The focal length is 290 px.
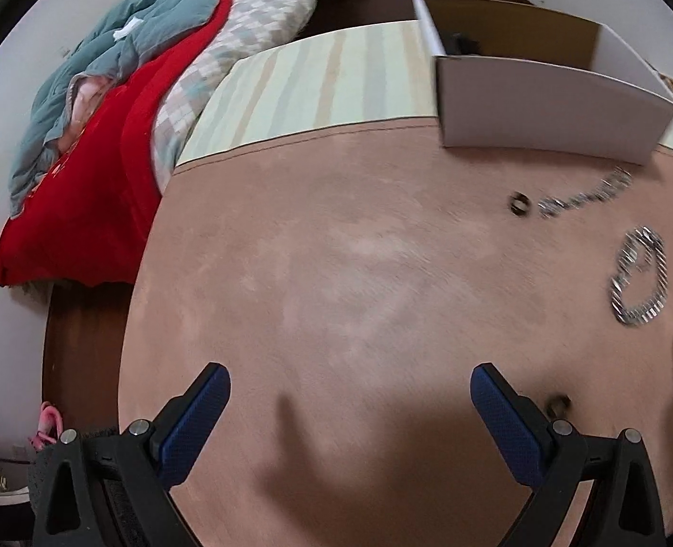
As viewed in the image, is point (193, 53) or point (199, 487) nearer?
point (199, 487)

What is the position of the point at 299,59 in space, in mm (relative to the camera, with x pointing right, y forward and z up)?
(-45, 268, 244)

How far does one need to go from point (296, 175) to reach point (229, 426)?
17.1 cm

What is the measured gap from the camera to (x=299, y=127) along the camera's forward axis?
21.7 centimetres

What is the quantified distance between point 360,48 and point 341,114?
12.1 cm

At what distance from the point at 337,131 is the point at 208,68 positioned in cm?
25.1

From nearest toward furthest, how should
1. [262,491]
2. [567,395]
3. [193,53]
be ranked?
[567,395], [262,491], [193,53]

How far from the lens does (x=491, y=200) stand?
0.492 feet

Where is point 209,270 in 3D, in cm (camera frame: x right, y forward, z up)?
(-8.8, 19.1, 0.3)

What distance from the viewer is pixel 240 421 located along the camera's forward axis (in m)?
0.148

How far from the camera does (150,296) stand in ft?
0.666

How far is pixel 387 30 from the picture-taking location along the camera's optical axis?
25.2 cm

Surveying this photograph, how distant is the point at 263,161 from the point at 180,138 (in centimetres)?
13.9

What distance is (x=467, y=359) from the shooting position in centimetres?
12.6

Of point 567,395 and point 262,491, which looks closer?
point 567,395

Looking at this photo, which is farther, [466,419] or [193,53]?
[193,53]

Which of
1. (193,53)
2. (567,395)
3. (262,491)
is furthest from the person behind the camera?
(193,53)

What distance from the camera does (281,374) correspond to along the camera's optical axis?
0.495 ft

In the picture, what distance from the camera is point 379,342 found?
0.142m

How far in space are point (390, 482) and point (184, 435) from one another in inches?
3.96

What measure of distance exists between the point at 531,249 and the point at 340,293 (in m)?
0.109

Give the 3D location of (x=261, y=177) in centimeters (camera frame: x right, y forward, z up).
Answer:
(-5.6, 20.7, 7.2)

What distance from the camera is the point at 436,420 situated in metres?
0.121
